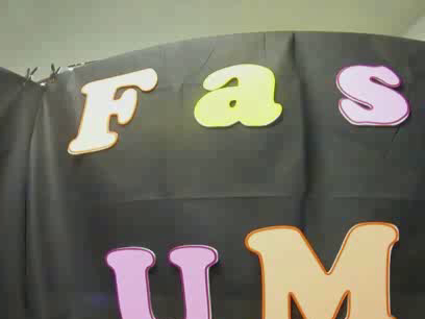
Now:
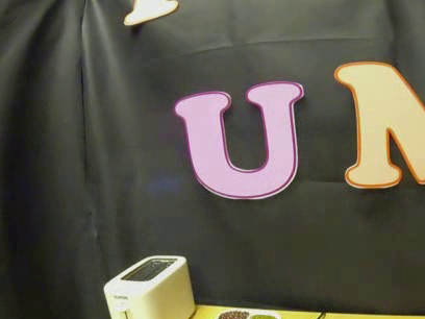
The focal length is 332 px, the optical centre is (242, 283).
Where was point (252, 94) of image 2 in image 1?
[173, 255]
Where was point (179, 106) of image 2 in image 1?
[110, 258]
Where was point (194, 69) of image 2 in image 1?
[125, 218]
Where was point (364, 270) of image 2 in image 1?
out of view
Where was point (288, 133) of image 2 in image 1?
[203, 296]
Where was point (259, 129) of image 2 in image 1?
[179, 289]
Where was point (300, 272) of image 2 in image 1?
out of view
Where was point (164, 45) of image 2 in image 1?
[100, 186]
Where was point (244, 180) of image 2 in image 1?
out of view
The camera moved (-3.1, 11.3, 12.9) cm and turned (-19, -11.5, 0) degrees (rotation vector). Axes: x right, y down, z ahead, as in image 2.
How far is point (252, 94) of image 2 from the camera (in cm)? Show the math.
Match in image 1: (173, 255)
Lens distortion: too large to triangulate
Depth by eye ≈ 59.0 cm
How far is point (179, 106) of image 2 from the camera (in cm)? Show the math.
Match in image 1: (110, 258)
Lens distortion: too large to triangulate
Depth by eye ≈ 65.6 cm
